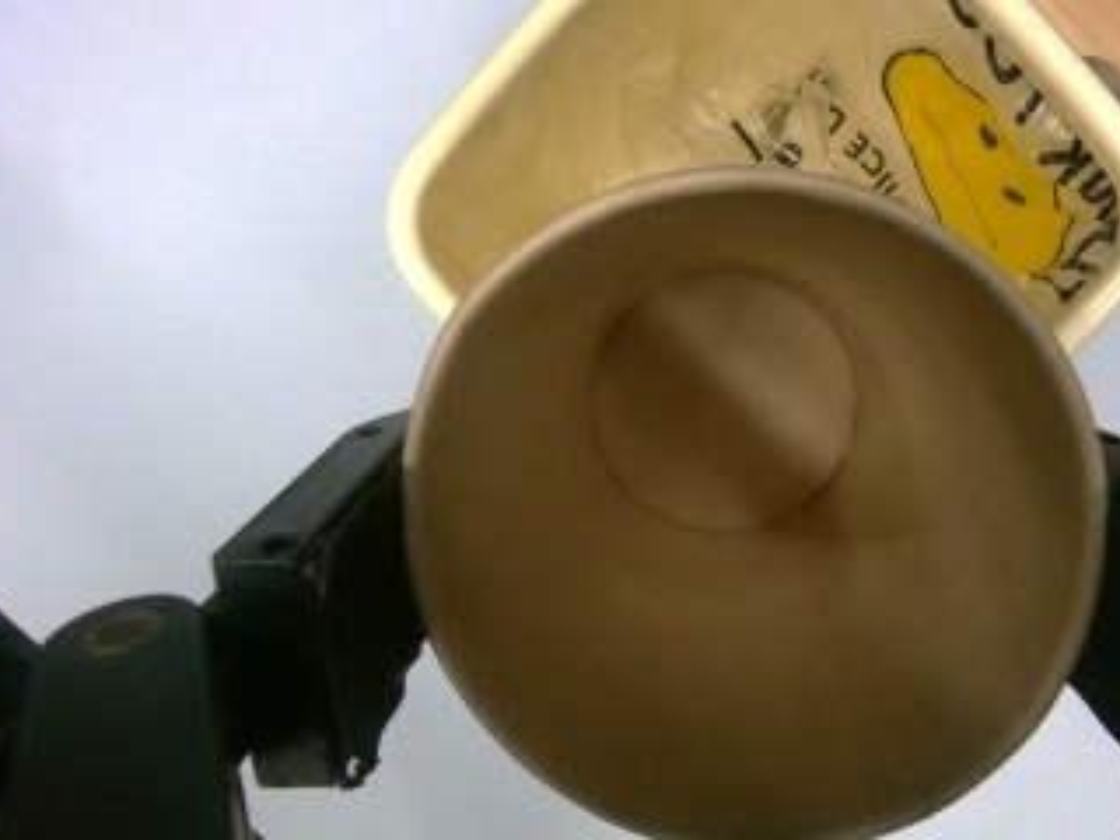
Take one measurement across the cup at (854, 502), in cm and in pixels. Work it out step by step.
Actual size ~ 6.9 cm
Edge pixels: (407, 502), (1104, 502)
Apparent size = 1104 - 407 = 697 px
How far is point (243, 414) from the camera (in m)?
0.342
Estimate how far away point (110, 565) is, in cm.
34.7
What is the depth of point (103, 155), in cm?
33.2
